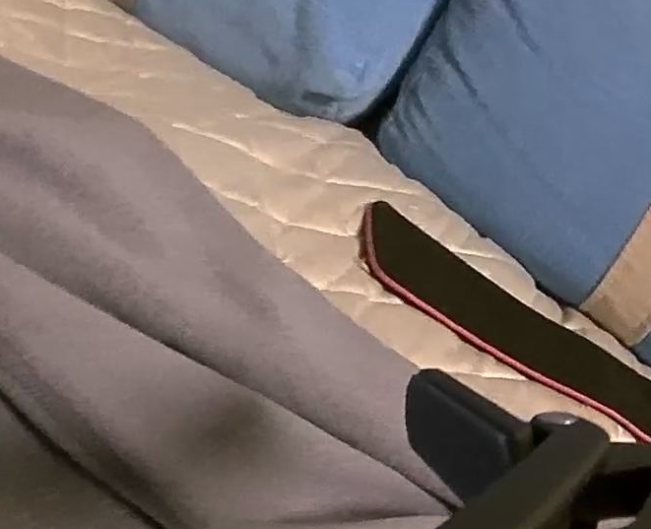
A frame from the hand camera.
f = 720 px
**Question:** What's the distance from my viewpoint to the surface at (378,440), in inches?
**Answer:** 8.0 in

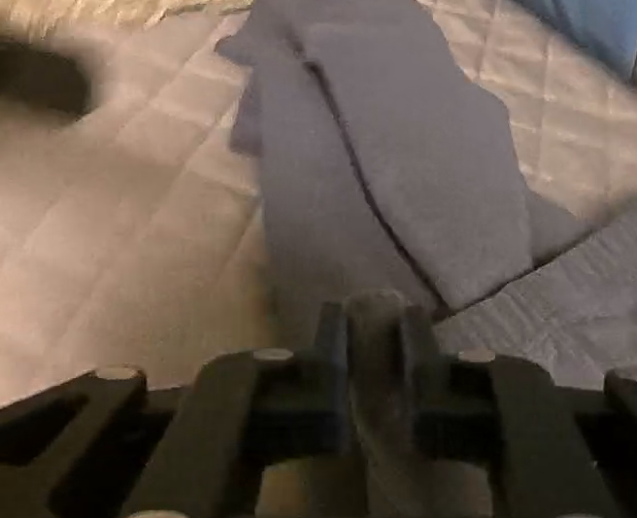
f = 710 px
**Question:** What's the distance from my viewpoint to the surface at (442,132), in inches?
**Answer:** 13.3 in

